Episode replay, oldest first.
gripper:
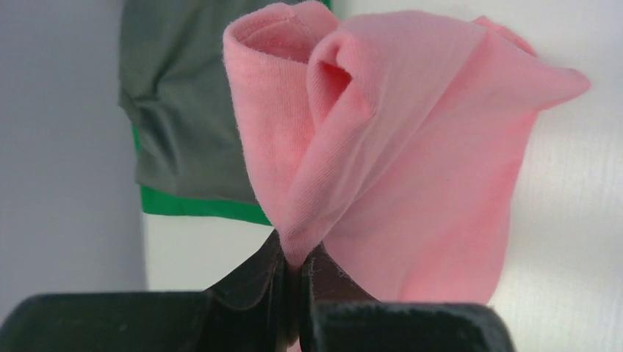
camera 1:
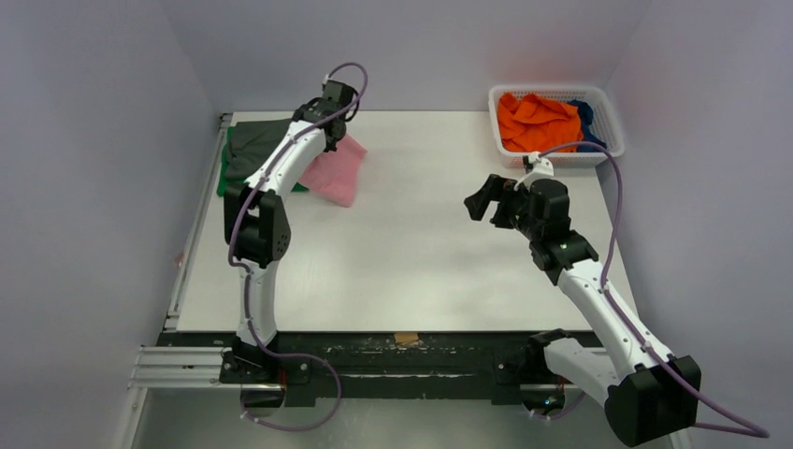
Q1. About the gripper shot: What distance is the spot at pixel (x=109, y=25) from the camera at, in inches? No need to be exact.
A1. 16

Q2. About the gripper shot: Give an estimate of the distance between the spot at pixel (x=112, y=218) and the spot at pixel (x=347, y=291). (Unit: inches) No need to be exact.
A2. 18

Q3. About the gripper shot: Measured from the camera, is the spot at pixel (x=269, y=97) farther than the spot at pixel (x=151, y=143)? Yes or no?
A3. No.

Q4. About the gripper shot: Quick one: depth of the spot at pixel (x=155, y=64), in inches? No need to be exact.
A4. 12

